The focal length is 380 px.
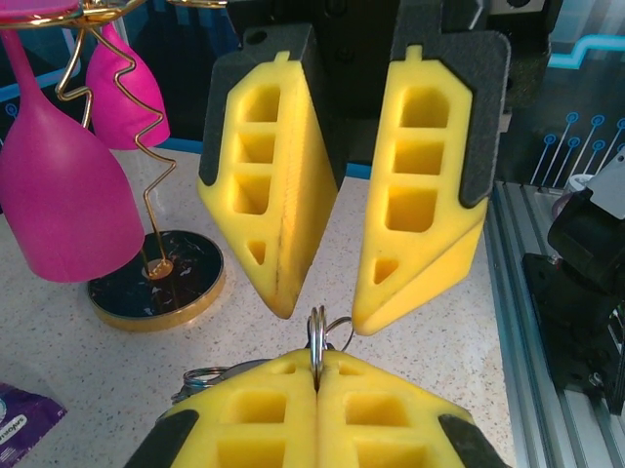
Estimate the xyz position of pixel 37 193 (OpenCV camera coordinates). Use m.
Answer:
(-0.168, -0.024, 0.230)

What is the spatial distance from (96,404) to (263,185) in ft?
1.13

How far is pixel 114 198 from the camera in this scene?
0.26 metres

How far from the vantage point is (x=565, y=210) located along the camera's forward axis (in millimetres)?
369

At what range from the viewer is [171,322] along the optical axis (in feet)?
1.33

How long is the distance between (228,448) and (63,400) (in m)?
0.37

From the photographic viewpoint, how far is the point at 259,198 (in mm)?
102

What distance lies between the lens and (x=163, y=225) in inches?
21.73

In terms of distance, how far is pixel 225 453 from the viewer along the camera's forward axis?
0.06 m

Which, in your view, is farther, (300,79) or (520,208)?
(520,208)

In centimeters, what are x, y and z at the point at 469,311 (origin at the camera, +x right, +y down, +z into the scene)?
(18.1, 9.0, 43.6)

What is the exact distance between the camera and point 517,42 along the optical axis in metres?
0.11

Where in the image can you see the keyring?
(314,341)

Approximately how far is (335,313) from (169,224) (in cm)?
28.5

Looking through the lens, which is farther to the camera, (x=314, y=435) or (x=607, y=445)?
(x=607, y=445)

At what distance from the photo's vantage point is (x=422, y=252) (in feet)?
0.27

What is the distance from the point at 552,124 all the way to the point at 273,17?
646mm

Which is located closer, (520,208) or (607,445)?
(607,445)
